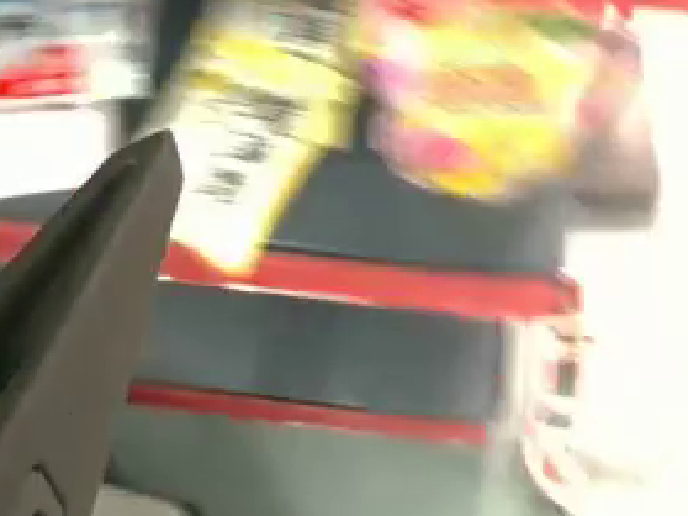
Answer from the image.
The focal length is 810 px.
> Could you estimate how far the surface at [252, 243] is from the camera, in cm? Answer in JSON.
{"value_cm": 62.9}
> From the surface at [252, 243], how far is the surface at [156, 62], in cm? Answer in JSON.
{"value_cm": 19.5}
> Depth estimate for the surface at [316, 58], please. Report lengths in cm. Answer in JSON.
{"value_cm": 67.8}
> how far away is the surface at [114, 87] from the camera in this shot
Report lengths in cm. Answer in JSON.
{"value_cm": 67.1}
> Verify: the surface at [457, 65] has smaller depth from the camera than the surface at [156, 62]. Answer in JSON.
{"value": true}
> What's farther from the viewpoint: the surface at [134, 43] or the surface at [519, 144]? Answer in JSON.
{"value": "surface at [134, 43]"}
